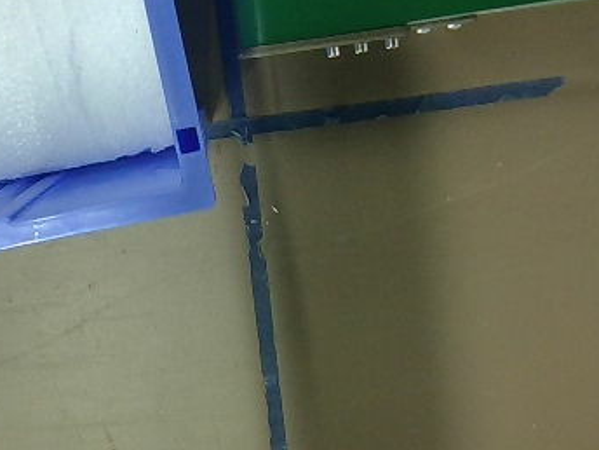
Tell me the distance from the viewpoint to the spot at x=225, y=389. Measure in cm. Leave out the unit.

49.8

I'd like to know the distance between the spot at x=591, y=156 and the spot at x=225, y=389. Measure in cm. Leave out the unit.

25.7

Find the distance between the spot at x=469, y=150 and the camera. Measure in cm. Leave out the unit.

48.4

